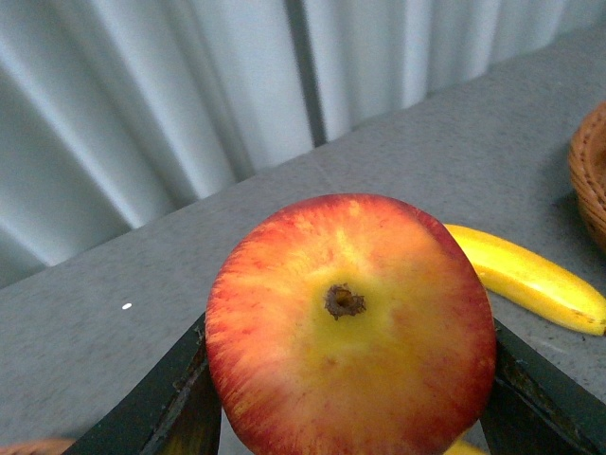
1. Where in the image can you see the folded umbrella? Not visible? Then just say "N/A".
N/A
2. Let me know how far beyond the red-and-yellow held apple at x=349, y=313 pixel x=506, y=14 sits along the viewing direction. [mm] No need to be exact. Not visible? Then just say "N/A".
roughly 415 mm
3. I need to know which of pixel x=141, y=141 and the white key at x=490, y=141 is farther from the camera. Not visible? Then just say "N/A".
N/A
